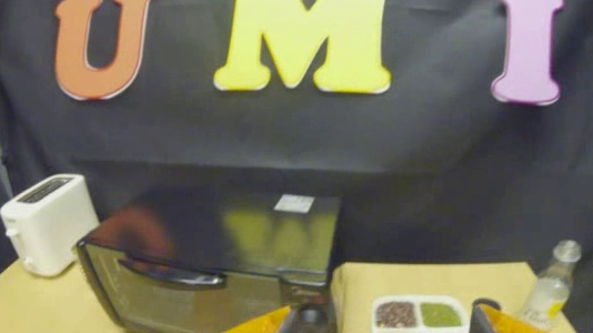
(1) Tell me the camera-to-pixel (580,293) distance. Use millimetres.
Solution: 700 millimetres from the camera.
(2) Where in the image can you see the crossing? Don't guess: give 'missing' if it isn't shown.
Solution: missing
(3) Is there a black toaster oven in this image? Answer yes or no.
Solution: Yes.
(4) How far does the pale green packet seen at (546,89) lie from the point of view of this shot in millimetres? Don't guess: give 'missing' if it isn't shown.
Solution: missing
